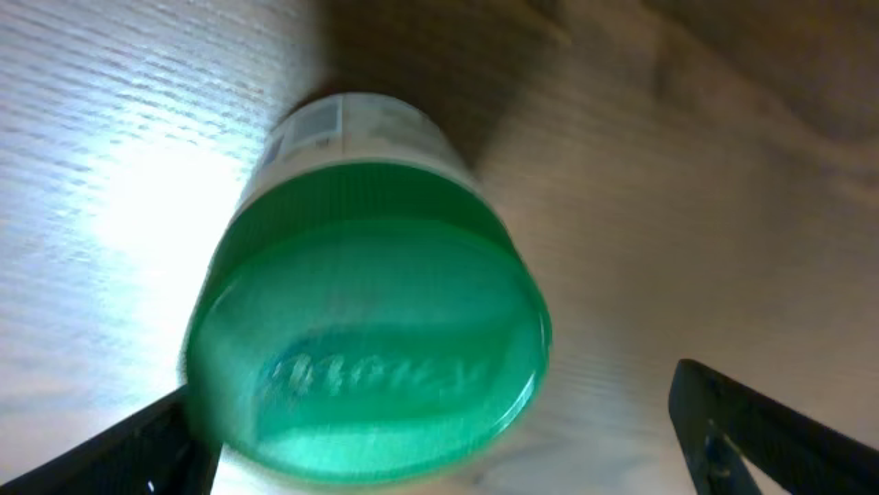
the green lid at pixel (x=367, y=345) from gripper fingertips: 2.9 cm.
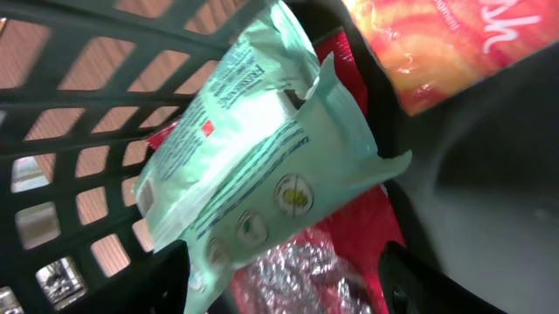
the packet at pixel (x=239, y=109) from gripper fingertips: 5.2 cm.
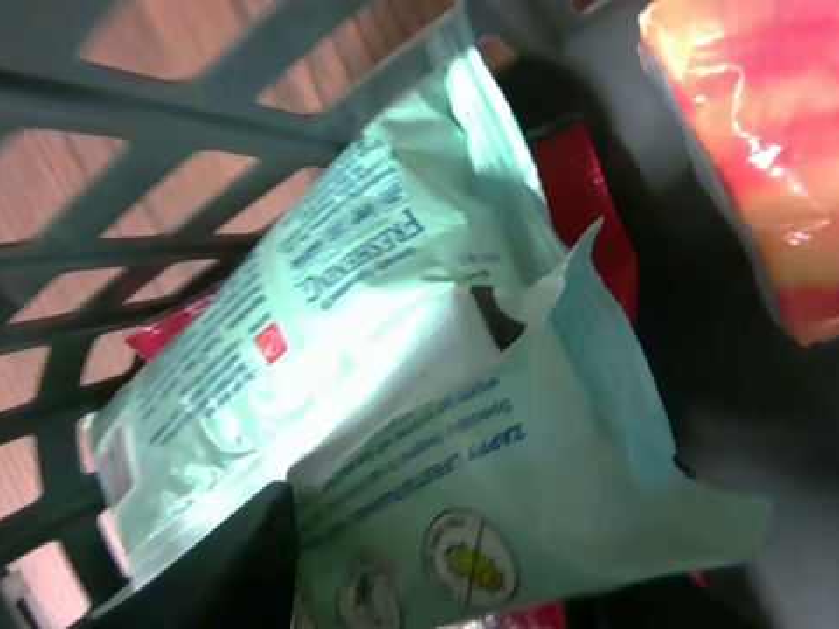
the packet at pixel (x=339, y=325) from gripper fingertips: 3.8 cm.
